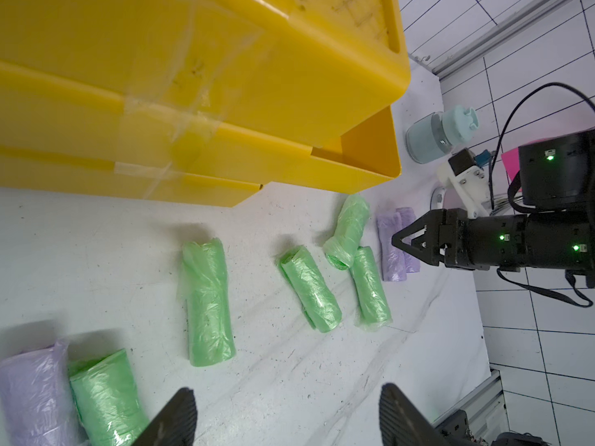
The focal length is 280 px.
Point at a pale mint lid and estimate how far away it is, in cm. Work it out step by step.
Position in the image: (460, 121)
Edges: (443, 130), (477, 118)
Apparent span = sqrt((477 - 443)^2 + (130 - 118)^2) = 36 px
Physical span: about 6.6 cm
Distance from the camera = focal length * physical span / apparent span = 280 * 6.6 / 36 = 51.3 cm
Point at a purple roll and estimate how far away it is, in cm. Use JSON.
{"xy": [50, 444], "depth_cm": 18.2}
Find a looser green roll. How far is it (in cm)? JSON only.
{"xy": [113, 417], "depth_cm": 20.2}
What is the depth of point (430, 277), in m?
0.551
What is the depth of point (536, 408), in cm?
59.4
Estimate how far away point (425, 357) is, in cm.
49.6
